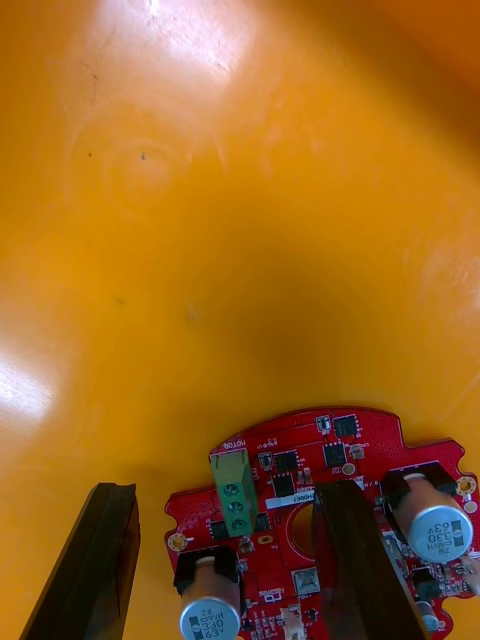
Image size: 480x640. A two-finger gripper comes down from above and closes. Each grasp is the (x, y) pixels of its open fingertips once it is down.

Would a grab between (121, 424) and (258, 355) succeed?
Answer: No

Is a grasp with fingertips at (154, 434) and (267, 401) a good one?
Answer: No

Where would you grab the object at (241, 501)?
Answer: [[183, 500], [291, 464]]

